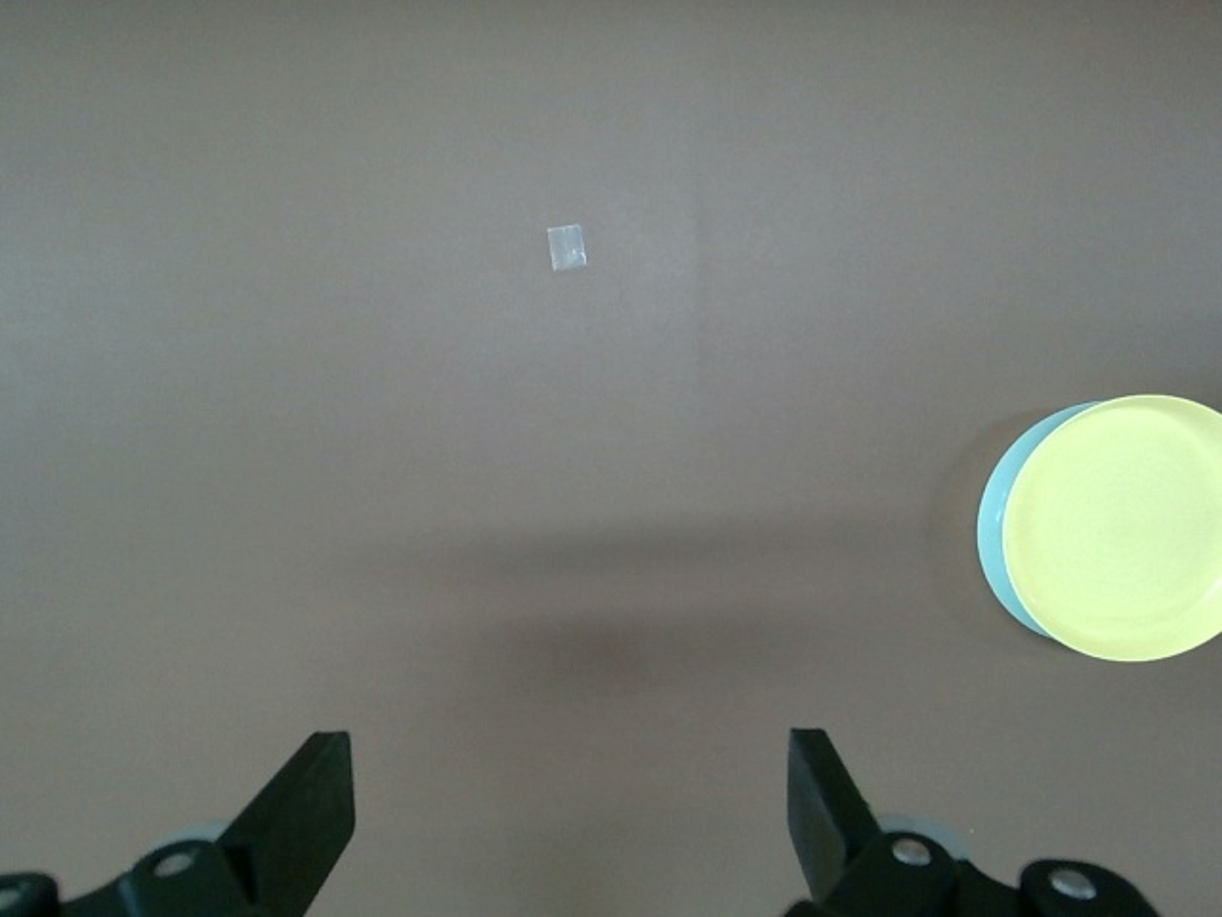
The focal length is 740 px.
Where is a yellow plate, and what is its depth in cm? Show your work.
Location: (1114, 511)
Endpoints: (1112, 402), (1112, 658)
Apparent size = 658 − 402 = 256 px
Physical size ≈ 18.4 cm
Depth = focal length × physical size ÷ apparent size = 740 × 18.4 ÷ 256 = 53.2 cm
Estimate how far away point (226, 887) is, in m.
0.098
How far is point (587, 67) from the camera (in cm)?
50.6
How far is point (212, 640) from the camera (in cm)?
57.4
